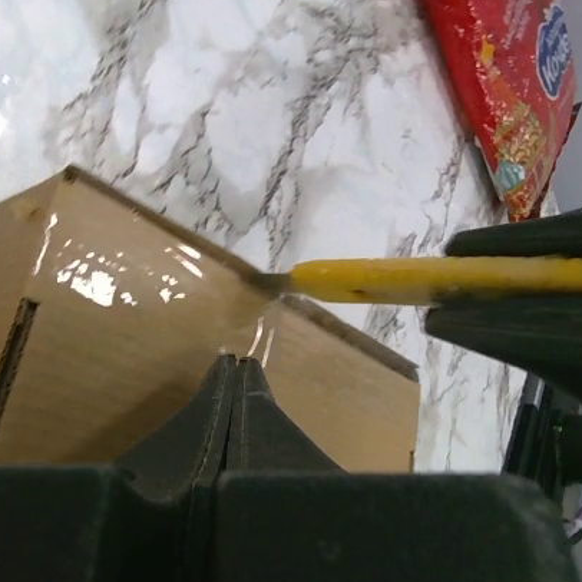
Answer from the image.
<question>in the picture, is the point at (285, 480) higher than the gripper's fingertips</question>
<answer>no</answer>
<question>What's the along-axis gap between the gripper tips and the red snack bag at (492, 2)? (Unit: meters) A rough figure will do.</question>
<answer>0.34 m</answer>
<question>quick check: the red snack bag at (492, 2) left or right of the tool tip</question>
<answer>right</answer>
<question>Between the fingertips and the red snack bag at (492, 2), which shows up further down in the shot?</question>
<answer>the fingertips</answer>
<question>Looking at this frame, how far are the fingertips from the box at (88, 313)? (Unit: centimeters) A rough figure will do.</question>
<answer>4 cm</answer>
